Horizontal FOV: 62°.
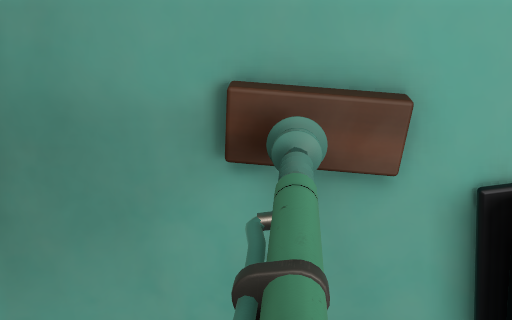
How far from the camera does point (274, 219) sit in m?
0.150

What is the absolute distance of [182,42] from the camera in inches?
10.14

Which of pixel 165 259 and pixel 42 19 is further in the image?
pixel 165 259

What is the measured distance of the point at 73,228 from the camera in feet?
1.058

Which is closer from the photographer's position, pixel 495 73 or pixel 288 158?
pixel 288 158

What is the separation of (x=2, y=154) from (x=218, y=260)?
17.2cm

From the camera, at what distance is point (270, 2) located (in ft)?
0.801

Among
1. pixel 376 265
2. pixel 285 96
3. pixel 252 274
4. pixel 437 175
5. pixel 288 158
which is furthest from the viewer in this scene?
pixel 376 265

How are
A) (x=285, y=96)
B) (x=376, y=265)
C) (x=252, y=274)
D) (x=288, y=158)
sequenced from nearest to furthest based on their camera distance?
(x=252, y=274), (x=288, y=158), (x=285, y=96), (x=376, y=265)

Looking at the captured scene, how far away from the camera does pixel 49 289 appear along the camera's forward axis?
351 millimetres

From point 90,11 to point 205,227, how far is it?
0.534 ft

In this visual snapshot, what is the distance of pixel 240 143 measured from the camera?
26.3 centimetres

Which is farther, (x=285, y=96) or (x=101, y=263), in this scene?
(x=101, y=263)

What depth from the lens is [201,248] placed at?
1.057ft

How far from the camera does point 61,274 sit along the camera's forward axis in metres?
0.343

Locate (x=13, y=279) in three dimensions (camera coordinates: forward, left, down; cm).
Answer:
(34.9, 19.9, 9.8)

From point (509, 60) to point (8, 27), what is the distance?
301 millimetres

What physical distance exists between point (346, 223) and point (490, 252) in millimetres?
101

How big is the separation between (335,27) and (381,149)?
3.06 inches

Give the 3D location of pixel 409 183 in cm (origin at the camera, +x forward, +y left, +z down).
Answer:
(28.7, -10.4, 1.6)

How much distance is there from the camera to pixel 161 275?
33.6cm

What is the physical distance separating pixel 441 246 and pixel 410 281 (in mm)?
37

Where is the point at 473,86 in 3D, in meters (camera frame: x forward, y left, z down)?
(0.256, -0.131, -0.044)
